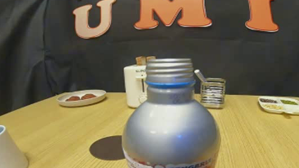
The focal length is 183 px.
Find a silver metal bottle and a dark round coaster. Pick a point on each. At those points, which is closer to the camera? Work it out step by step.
Silver metal bottle: at (170, 143), depth ≈ 10.6 cm
Dark round coaster: at (106, 147), depth ≈ 34.1 cm
Comparison: 10.6 < 34.1
Closer: silver metal bottle
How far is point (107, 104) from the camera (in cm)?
64.4
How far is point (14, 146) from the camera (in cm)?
23.4
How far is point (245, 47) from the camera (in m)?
0.721
